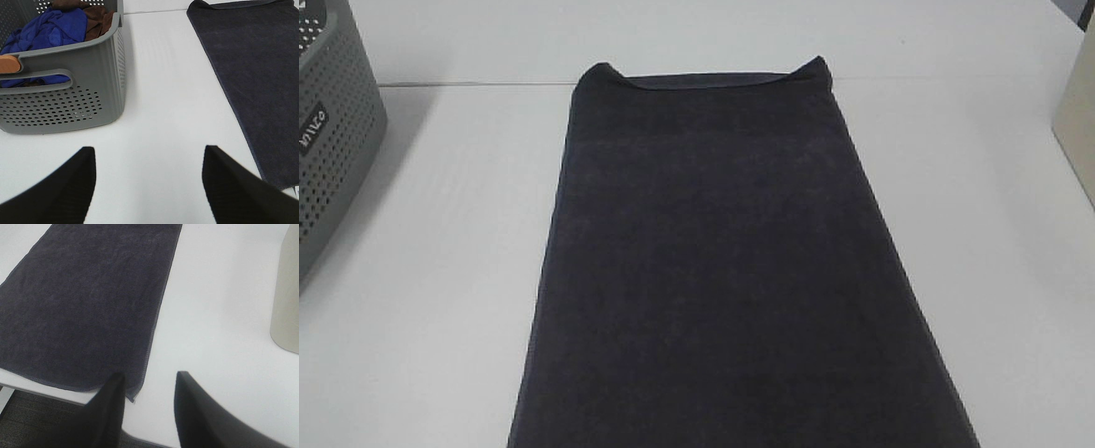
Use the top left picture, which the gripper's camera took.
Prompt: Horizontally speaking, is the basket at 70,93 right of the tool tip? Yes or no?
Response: No

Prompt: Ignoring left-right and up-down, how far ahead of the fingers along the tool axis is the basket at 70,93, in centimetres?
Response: 22.3 centimetres

